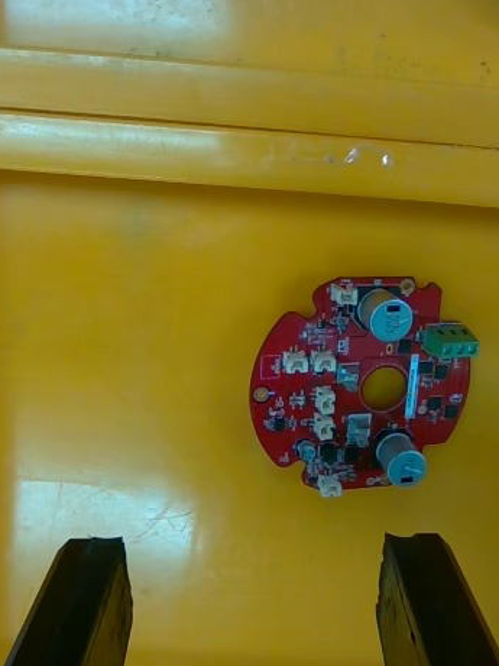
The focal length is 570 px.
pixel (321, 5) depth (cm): 19
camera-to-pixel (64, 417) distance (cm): 24
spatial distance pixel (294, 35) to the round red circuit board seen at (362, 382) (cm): 13
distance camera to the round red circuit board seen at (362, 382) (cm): 23
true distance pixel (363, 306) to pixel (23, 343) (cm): 13
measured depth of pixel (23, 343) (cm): 23
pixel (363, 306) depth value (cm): 21
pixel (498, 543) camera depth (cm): 26
